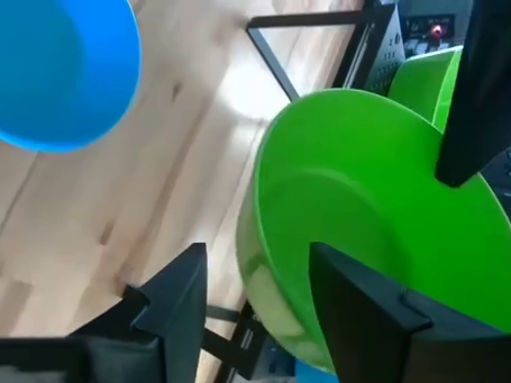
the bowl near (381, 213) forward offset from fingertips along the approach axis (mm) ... 75
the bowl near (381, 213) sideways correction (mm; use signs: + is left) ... -65
